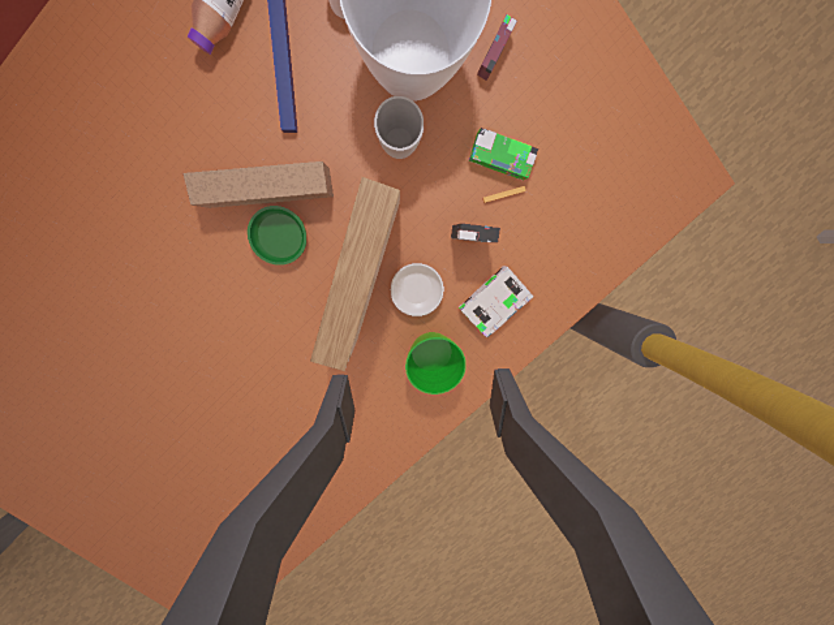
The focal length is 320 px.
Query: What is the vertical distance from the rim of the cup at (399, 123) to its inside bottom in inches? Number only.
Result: 3.6
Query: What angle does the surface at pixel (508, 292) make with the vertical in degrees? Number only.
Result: 90
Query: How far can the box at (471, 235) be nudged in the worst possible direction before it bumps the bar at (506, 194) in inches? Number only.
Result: 1.7
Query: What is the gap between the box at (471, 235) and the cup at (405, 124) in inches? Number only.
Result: 4.9
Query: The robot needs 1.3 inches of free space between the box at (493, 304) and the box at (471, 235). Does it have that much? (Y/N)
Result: Y
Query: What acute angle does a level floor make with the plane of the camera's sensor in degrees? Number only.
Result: 13
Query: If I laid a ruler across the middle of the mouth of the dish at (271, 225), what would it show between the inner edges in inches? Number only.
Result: 3.4
